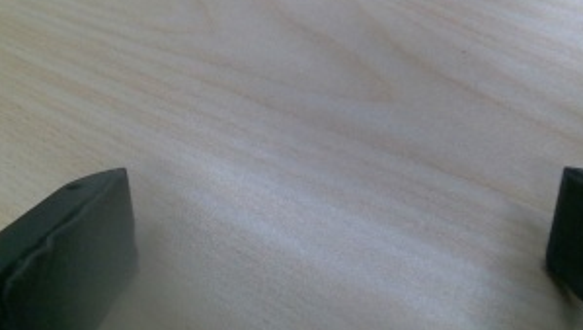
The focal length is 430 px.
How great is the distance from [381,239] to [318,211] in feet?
0.064

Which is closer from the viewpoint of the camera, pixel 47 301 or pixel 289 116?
pixel 47 301

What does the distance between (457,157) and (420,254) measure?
0.034 m

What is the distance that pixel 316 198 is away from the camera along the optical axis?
0.417ft

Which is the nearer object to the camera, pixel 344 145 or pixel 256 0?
pixel 344 145

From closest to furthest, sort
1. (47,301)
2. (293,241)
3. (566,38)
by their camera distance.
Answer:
1. (47,301)
2. (293,241)
3. (566,38)

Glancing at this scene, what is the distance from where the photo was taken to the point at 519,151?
129 mm

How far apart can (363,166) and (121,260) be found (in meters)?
0.074

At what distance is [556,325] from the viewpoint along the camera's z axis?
4.29 inches

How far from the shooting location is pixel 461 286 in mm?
114

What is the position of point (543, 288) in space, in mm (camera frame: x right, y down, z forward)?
(68, 33, 113)

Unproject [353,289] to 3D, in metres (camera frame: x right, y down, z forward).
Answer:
(0.017, 0.034, 0.116)

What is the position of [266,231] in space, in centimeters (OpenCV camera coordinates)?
(-0.7, 1.9, 12.4)

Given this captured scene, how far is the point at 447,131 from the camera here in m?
0.133

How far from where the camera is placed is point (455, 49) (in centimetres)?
14.6

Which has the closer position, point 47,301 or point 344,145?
point 47,301

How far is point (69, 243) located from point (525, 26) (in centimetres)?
15.7

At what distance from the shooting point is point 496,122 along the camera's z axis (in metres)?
0.134

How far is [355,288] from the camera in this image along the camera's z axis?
0.116 metres

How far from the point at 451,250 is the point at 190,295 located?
7.4cm

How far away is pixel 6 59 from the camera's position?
15.7 centimetres

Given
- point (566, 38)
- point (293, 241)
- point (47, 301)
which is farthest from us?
point (566, 38)

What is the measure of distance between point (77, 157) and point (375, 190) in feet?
0.313
